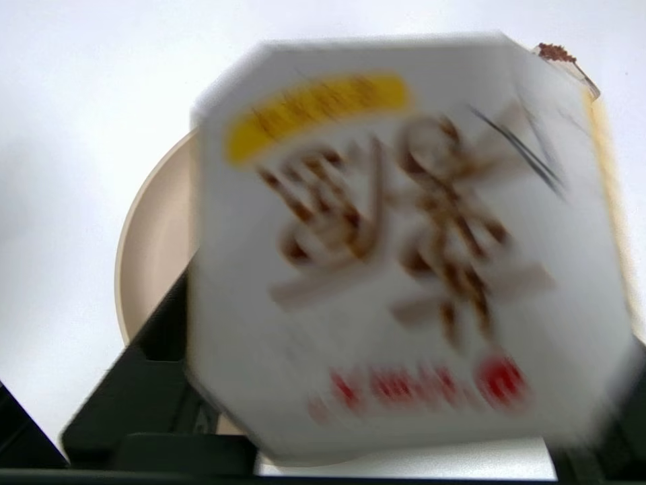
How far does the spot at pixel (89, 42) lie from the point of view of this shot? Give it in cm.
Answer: Around 33.2 centimeters.
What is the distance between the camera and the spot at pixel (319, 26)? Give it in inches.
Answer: Somewhere near 13.0 inches.
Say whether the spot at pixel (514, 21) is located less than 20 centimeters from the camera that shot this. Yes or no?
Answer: no
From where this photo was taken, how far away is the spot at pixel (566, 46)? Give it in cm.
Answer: That's 32.3 centimeters.
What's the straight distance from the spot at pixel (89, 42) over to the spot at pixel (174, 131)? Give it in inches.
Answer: approx 4.0 inches
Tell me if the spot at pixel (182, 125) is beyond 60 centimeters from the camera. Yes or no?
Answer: no
